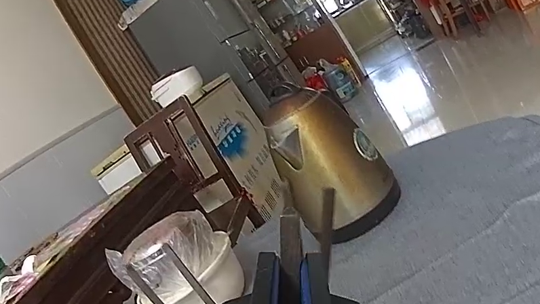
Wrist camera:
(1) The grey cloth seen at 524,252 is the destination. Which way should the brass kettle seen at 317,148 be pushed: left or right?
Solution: Right
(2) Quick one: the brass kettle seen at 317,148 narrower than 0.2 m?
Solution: Yes
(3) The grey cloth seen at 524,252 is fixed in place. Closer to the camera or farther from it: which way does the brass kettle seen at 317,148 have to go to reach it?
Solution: Closer
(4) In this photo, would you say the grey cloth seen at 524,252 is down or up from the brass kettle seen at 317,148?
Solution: Down
